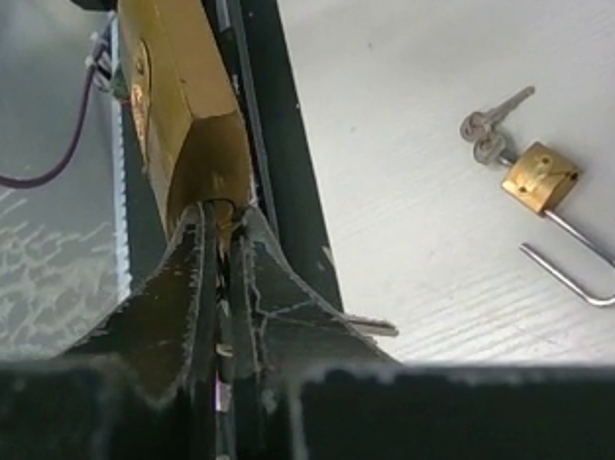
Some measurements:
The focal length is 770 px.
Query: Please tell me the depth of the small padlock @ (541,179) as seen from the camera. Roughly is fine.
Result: 37 cm
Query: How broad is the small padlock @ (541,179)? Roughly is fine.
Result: 3 cm
